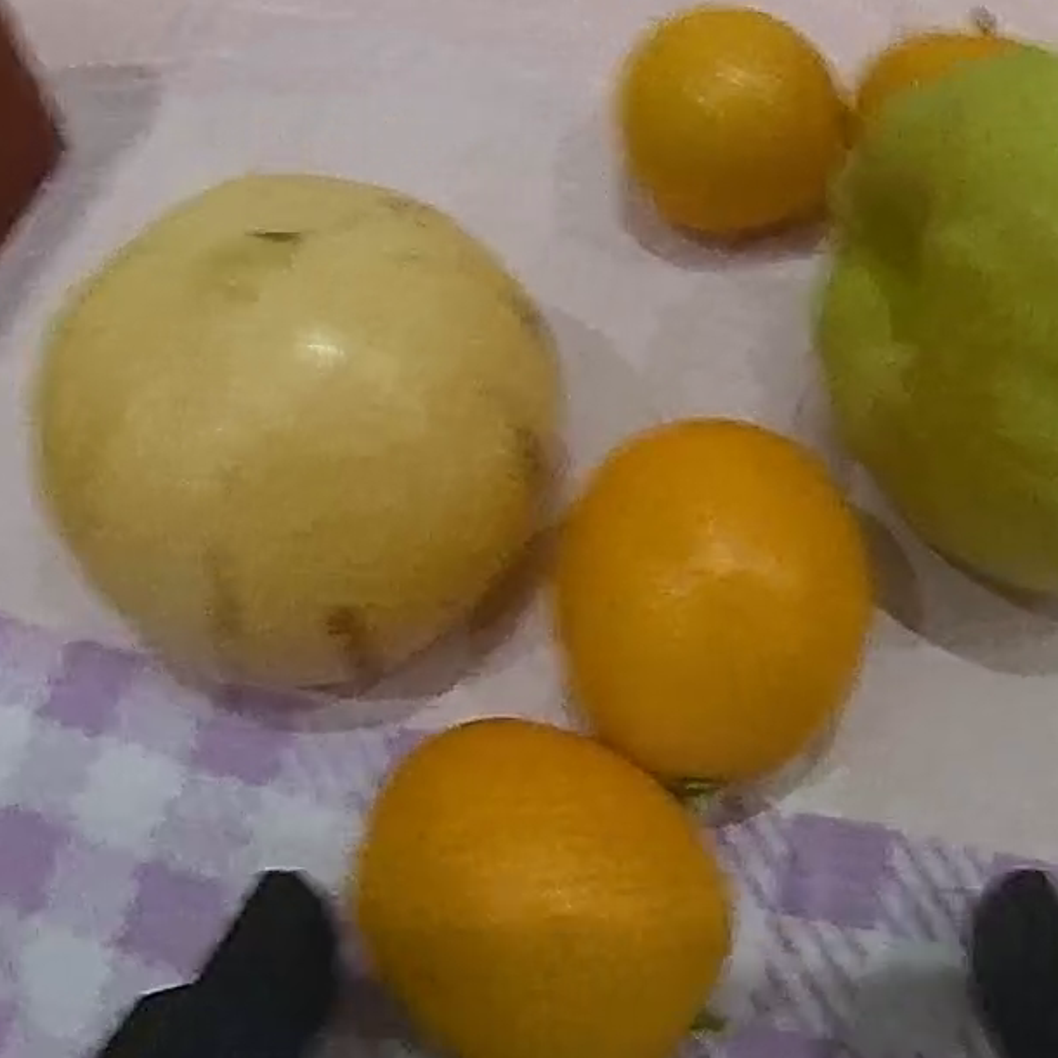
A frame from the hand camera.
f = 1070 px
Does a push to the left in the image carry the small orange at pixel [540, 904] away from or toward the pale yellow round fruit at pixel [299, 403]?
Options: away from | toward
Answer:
toward
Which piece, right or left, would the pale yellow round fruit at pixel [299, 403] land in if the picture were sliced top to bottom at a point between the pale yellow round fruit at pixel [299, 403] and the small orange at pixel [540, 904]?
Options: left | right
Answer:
left
